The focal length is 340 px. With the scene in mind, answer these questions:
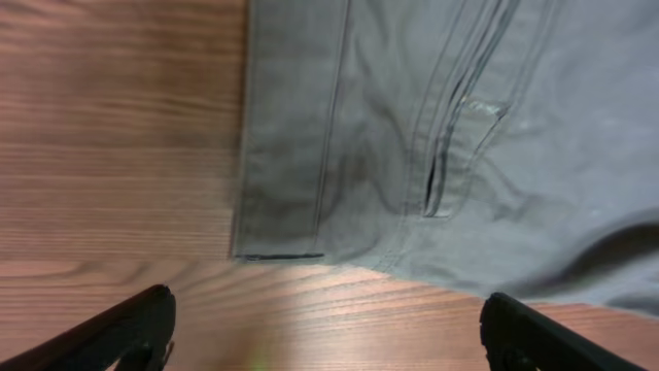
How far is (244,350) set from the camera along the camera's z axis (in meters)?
0.275

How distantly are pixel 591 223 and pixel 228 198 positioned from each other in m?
0.233

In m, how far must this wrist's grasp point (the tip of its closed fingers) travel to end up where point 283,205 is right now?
0.109

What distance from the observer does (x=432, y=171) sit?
0.191 m

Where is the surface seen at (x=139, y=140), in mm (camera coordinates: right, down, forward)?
(-100, -24, 174)

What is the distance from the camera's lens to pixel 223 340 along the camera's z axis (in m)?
0.267

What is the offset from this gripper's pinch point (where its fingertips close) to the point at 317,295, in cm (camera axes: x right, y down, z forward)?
(-0.9, 4.5, 14.8)

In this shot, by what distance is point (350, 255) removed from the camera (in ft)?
0.729

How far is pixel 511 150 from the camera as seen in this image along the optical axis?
7.34 inches

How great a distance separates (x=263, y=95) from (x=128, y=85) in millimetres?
64

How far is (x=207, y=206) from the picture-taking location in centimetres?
19.8

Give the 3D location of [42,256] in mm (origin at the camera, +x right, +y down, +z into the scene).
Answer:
(-186, 45, 213)

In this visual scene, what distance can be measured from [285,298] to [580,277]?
0.703 feet

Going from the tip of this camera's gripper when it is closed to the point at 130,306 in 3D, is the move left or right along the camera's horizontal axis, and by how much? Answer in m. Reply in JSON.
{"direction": "left", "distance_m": 0.045}

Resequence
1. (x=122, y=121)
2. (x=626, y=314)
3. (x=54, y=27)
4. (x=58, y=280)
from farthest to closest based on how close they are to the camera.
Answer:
(x=626, y=314), (x=58, y=280), (x=122, y=121), (x=54, y=27)

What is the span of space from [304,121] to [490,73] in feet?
0.312

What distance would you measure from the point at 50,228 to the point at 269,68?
169 millimetres

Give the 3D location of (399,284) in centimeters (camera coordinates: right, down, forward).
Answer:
(4.9, 7.1, 24.1)

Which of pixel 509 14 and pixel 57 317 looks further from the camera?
pixel 57 317

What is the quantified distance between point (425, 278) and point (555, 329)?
0.172 m

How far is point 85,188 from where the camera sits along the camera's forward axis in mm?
187

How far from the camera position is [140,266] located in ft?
0.726

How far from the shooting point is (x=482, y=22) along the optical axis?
15.1 centimetres

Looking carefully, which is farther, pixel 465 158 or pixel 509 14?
pixel 465 158

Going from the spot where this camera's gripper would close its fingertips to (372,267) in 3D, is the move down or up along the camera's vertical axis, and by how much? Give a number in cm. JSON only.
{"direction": "down", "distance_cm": 2.2}

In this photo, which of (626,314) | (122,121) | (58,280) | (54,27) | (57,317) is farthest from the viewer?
(626,314)
